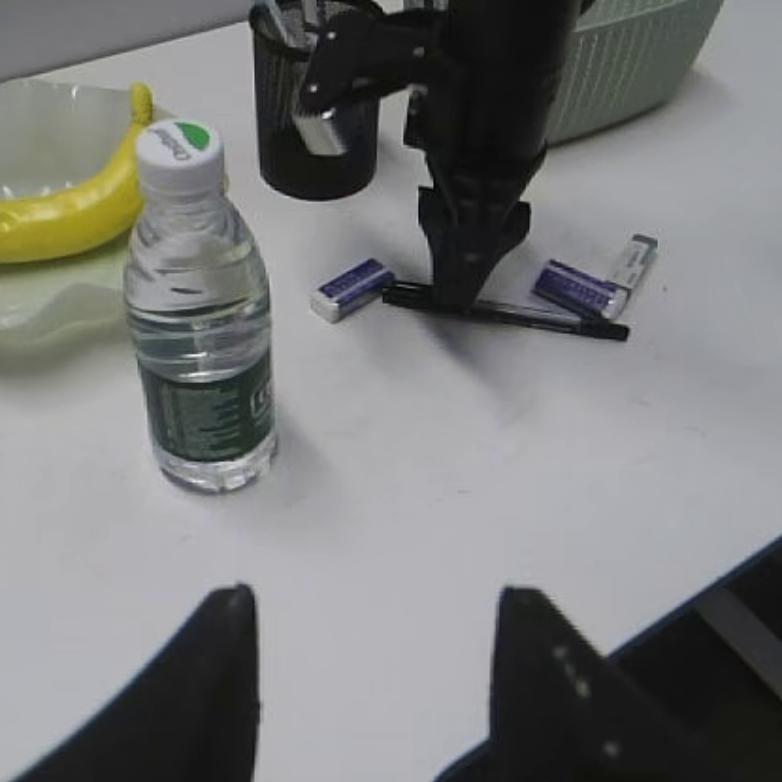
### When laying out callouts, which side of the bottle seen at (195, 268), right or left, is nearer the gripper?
right

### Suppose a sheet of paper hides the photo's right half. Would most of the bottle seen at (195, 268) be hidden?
no

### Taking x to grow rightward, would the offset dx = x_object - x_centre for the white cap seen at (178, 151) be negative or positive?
negative

